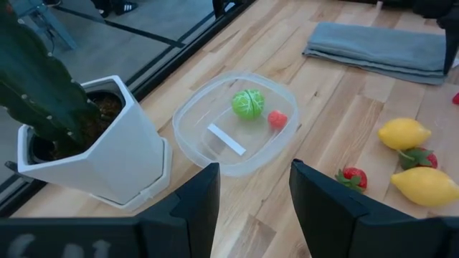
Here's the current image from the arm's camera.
If I wanted my jaws lined up with the produce at column 423, row 183, how far would I slide sideways in cm?
right: 19.8 centimeters
left or right to line up w/ the white pot at column 120, row 171?
left
Is the pink ball at column 277, row 118 leftwards compared to the claw?
nope
Does the hand have to go higher or lower in its camera image to point at the produce at column 423, row 183?
down
How deep is the white pot at column 120, row 171 relative to the fingertips, in the gripper's pointing direction in cm?
14.1 centimeters
